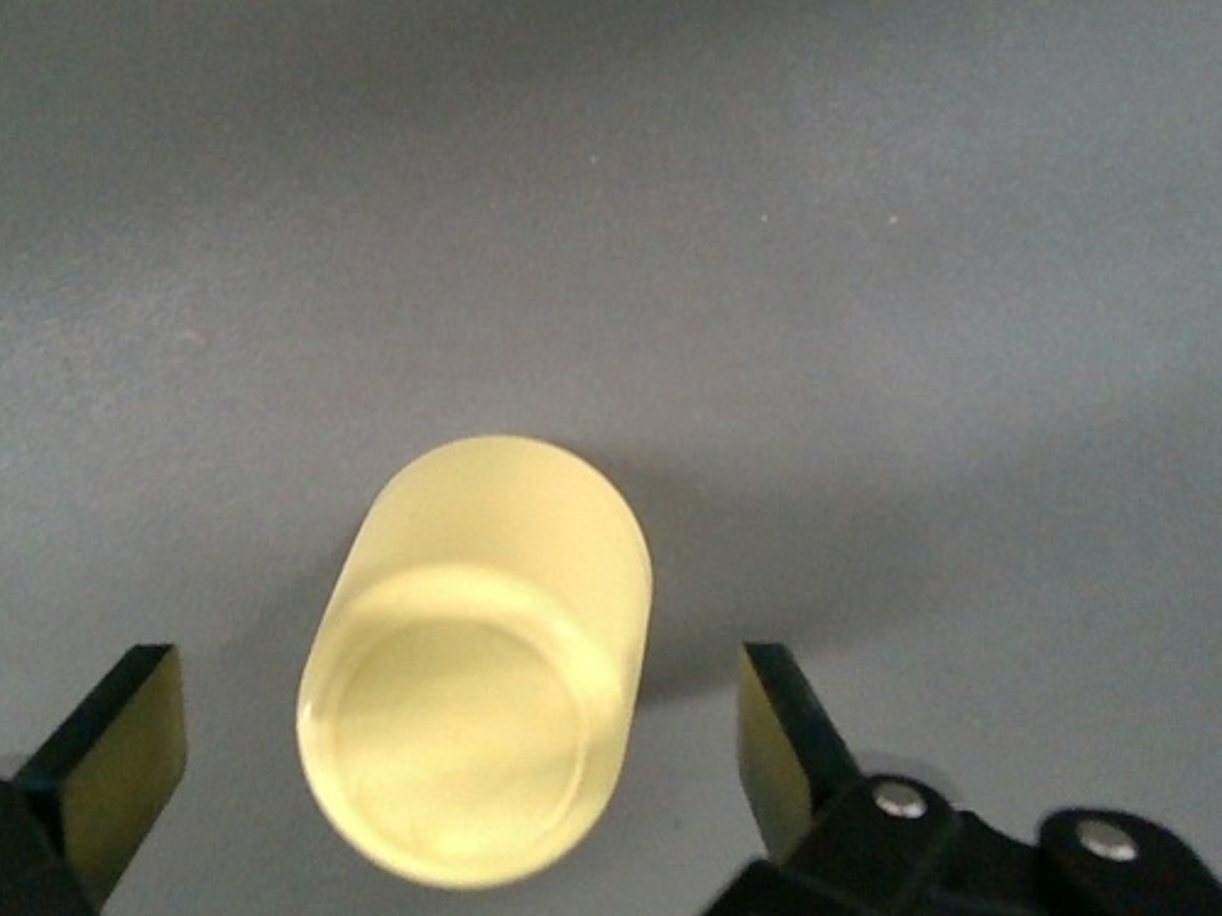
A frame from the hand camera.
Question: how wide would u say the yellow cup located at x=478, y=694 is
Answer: Looks like 58 mm.

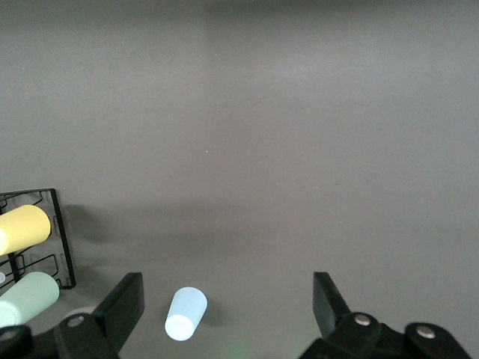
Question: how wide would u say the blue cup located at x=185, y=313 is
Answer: Looks like 66 mm.

